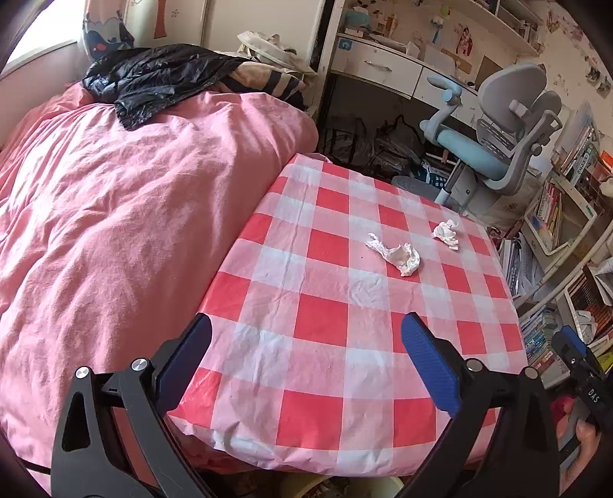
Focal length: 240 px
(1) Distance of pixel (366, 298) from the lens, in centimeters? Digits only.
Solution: 27.2
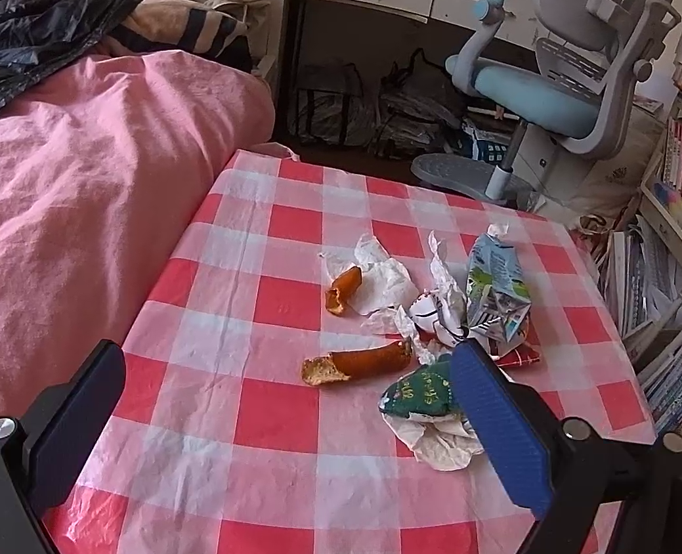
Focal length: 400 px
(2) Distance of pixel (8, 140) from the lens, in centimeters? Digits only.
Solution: 31.8
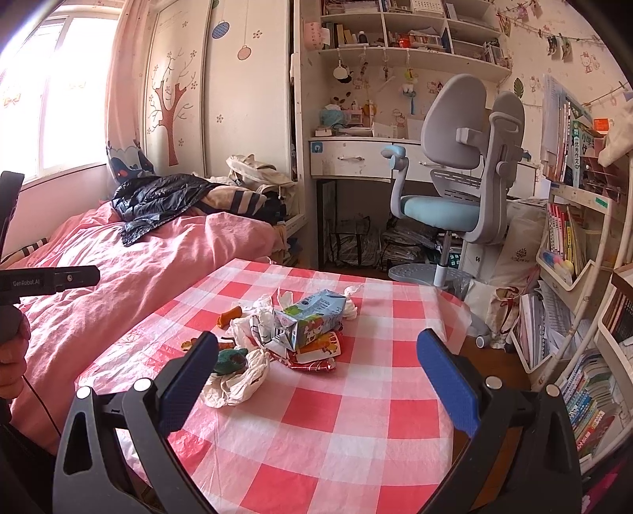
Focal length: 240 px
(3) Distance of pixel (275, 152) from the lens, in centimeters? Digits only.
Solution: 114.9
